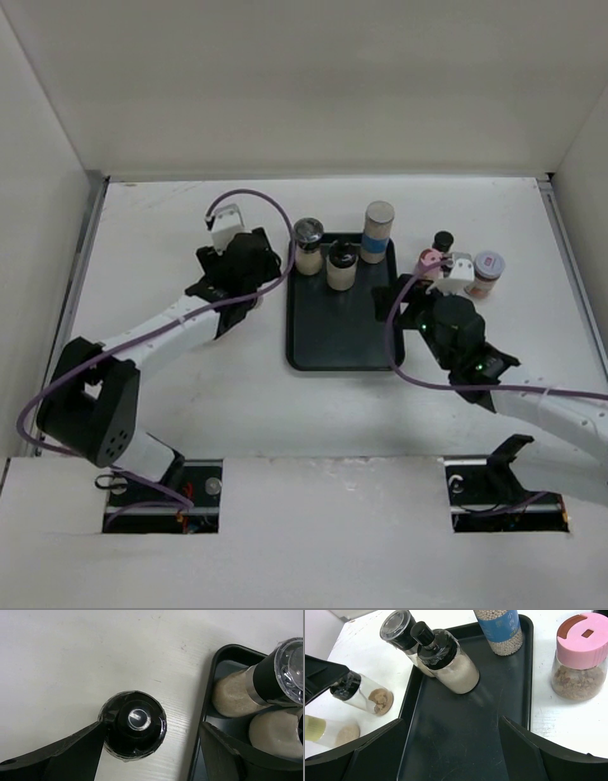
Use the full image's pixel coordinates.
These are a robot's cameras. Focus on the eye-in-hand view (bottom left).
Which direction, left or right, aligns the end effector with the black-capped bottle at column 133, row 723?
In this image, the black-capped bottle at column 133, row 723 sits on the gripper's left.
